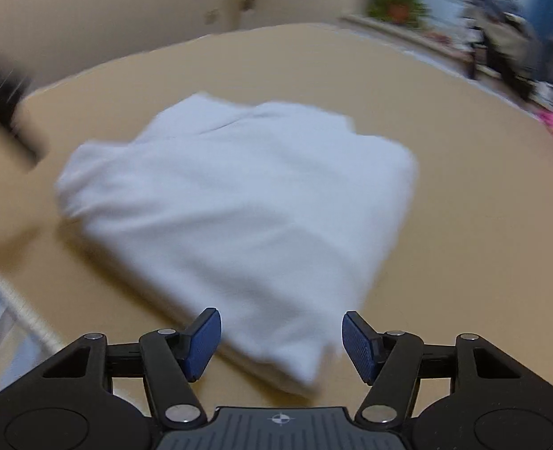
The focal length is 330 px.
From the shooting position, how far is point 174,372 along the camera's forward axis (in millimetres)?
71

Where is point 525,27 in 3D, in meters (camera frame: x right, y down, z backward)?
(1.683, -1.384, -1.494)

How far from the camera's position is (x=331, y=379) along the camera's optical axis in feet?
0.630

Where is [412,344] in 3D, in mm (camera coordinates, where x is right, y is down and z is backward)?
(39, 34, -86)

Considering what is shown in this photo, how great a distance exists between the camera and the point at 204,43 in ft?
2.257

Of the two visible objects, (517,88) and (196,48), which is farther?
(517,88)

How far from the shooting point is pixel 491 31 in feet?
5.162

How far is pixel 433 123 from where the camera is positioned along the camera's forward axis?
574 millimetres

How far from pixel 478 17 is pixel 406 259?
2.299 metres

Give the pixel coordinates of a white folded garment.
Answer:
[240, 206]

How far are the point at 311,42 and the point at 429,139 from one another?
1.861ft

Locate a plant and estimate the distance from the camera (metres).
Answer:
(397, 6), 1.893 metres

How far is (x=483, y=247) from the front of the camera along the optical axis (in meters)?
0.320

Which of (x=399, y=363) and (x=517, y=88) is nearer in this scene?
(x=399, y=363)

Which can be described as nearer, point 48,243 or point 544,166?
point 48,243

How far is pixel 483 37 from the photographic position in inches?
62.78

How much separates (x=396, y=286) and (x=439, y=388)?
0.099 m

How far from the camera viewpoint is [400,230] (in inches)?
12.18

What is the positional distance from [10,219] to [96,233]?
11.2cm
